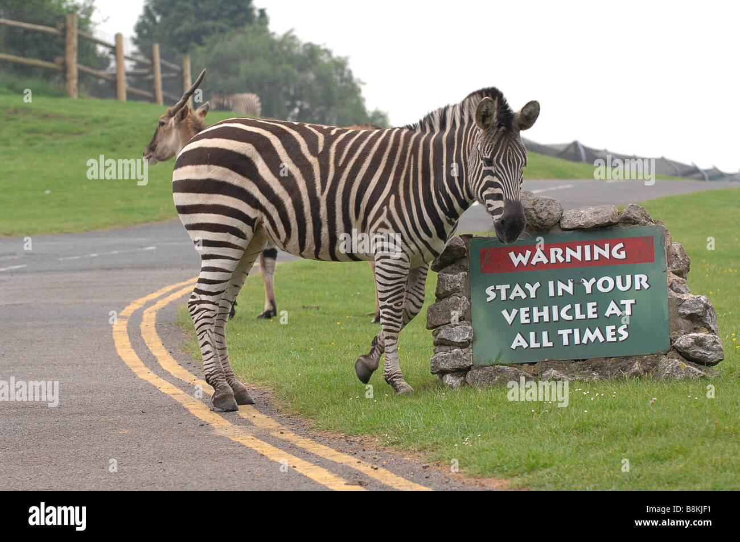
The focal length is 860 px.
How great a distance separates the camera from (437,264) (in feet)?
25.9

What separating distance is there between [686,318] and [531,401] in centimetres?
173

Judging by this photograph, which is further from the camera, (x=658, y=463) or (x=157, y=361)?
(x=157, y=361)

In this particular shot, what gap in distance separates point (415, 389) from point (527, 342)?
3.56 ft

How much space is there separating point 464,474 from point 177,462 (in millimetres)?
1981

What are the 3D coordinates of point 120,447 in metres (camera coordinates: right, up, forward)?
(-1.85, -1.31, 6.41)

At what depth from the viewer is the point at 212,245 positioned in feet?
24.7

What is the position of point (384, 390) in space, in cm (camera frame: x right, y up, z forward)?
(13, -108, 777)

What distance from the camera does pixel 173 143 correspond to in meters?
11.6

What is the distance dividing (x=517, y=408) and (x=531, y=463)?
124cm

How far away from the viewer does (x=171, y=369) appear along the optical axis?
9375 millimetres

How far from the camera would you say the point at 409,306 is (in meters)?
7.98

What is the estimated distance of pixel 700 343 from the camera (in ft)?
24.3

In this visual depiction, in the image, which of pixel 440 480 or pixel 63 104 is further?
pixel 63 104

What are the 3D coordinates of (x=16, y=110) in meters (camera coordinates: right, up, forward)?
(-16.44, 7.49, 40.09)

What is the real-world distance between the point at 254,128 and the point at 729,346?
5142 mm

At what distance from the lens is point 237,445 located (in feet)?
21.1

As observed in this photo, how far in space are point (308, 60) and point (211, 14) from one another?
15073 mm

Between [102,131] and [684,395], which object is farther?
[102,131]

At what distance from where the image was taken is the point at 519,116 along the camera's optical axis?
7.12 meters

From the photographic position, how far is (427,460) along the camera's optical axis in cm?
590
